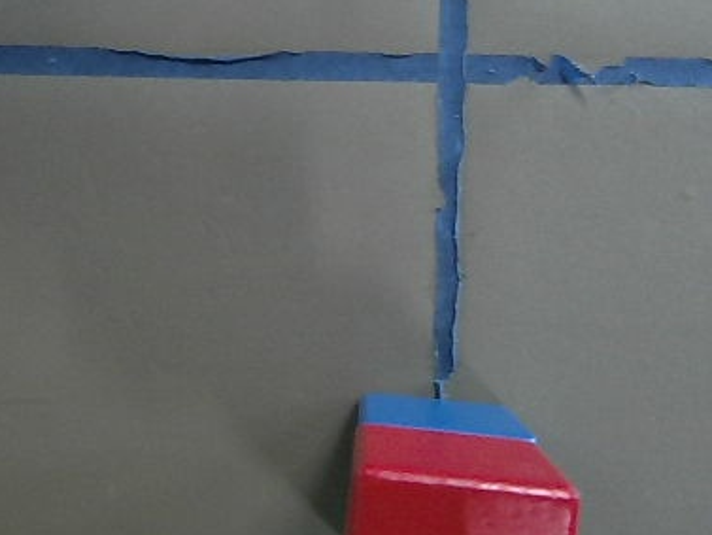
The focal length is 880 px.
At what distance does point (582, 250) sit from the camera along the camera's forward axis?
0.297 metres

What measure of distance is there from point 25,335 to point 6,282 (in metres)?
0.019

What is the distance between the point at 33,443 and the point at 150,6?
0.151m

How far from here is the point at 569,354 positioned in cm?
29.7

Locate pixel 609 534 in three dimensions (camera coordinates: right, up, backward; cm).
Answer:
(8.4, -8.9, -29.8)

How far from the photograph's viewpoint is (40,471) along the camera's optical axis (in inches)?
11.56

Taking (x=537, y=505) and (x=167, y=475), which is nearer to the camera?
(x=537, y=505)

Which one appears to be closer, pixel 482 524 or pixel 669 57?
pixel 482 524

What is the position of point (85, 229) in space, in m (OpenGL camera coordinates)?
(-0.090, 0.013, -0.293)

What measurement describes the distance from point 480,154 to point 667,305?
0.266ft

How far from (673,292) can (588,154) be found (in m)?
0.055

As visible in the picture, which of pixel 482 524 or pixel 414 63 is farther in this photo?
pixel 414 63

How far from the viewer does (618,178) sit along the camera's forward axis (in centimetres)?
29.7

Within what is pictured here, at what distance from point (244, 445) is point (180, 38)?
138 millimetres

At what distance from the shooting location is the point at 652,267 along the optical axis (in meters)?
0.297

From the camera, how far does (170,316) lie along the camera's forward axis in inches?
11.58

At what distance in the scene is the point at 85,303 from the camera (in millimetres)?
294

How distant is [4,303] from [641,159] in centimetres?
21.9

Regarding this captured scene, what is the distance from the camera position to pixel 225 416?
295 mm

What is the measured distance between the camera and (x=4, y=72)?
292 millimetres

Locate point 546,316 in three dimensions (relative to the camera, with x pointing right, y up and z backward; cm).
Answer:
(6.4, -1.6, -29.7)
